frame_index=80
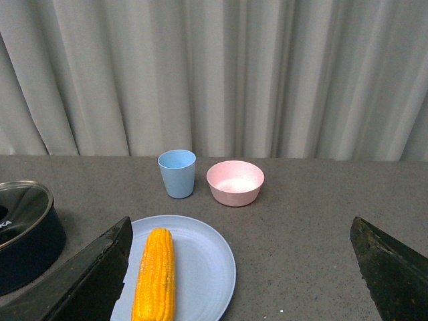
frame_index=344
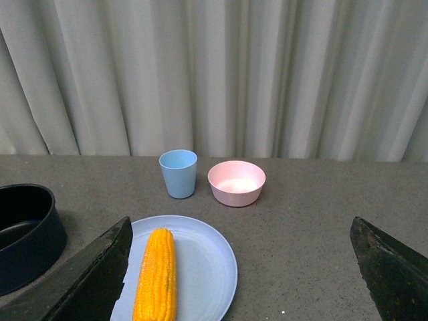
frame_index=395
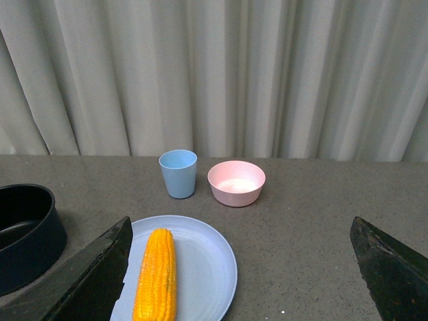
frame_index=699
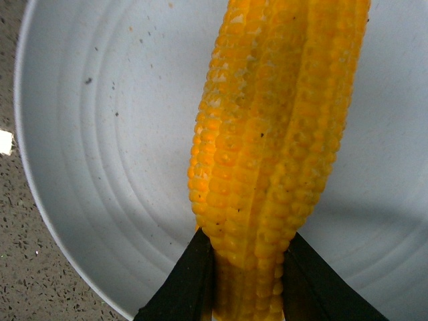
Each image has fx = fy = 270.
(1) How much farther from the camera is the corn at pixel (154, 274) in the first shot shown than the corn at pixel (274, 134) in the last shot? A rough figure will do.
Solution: 0.27 metres
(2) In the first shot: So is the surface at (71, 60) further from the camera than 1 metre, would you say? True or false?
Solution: false
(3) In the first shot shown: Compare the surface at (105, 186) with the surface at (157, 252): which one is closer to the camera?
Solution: the surface at (157, 252)
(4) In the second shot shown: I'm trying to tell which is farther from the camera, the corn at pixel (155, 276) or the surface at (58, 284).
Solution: the corn at pixel (155, 276)
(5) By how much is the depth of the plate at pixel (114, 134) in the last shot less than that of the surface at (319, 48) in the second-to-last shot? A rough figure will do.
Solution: 0.45 metres
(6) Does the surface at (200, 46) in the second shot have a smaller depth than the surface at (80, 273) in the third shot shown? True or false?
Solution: false
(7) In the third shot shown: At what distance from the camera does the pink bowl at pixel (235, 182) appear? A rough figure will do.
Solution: 0.61 metres
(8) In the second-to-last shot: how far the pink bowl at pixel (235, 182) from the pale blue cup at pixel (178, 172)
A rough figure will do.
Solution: 0.15 metres
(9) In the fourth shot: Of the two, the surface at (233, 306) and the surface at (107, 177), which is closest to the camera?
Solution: the surface at (233, 306)
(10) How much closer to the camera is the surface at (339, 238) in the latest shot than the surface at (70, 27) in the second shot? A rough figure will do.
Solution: 0.42 metres
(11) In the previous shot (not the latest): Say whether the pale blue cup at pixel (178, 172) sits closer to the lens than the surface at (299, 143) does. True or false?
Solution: true
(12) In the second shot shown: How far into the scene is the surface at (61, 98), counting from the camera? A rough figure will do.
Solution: 0.67 metres
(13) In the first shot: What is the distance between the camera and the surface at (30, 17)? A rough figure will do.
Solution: 0.56 metres
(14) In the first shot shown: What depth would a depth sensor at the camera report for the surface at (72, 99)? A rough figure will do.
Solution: 0.66 metres
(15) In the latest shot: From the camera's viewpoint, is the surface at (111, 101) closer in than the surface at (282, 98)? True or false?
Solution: false
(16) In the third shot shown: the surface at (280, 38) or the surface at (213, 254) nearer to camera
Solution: the surface at (213, 254)
